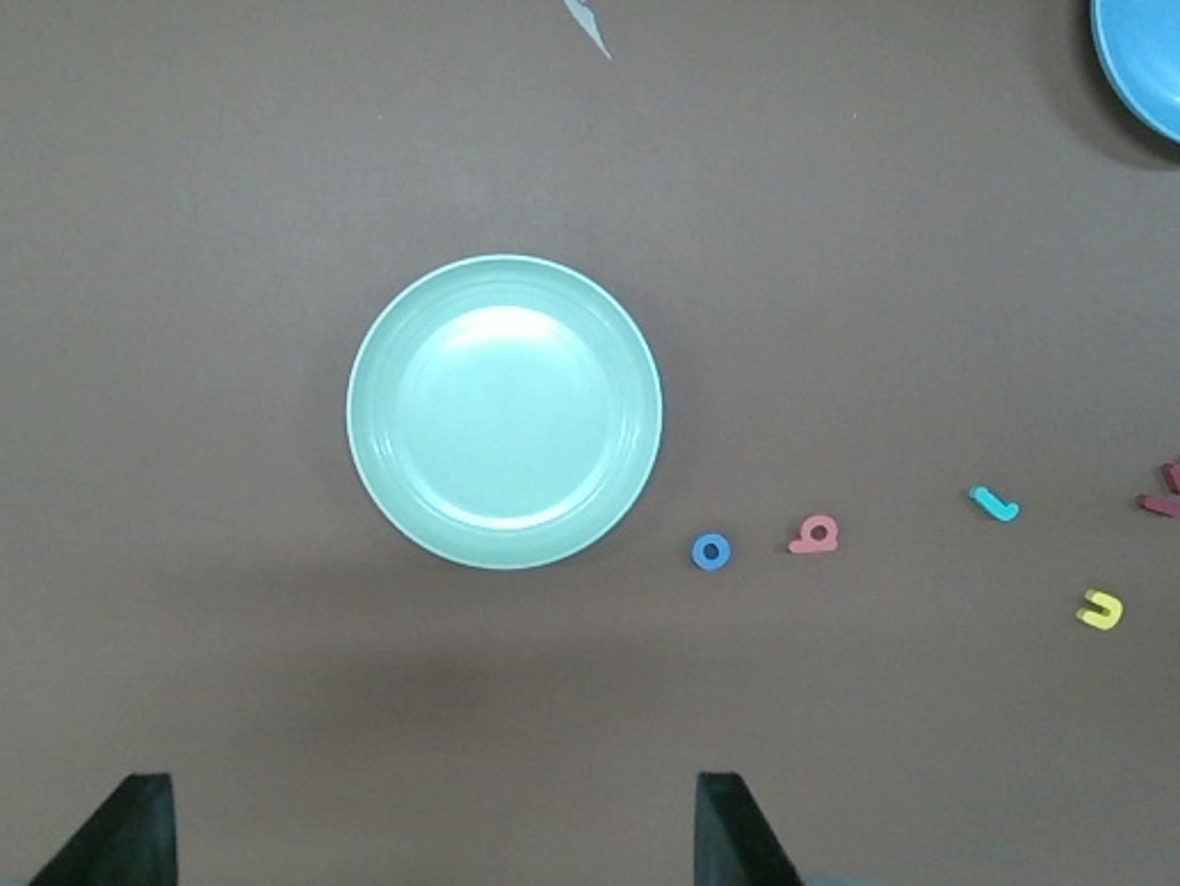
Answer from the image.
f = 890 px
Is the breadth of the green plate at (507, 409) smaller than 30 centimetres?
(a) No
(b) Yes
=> (b)
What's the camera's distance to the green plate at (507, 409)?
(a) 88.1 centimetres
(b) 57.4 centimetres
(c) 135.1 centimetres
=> (b)
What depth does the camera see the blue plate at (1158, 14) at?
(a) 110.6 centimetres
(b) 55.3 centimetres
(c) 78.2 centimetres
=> (b)
